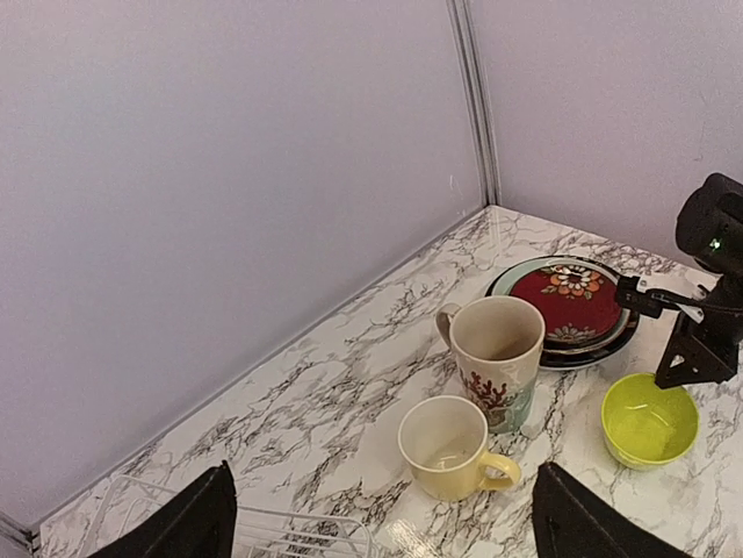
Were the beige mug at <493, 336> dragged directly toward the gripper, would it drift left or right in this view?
left
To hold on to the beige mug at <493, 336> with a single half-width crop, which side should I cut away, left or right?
left
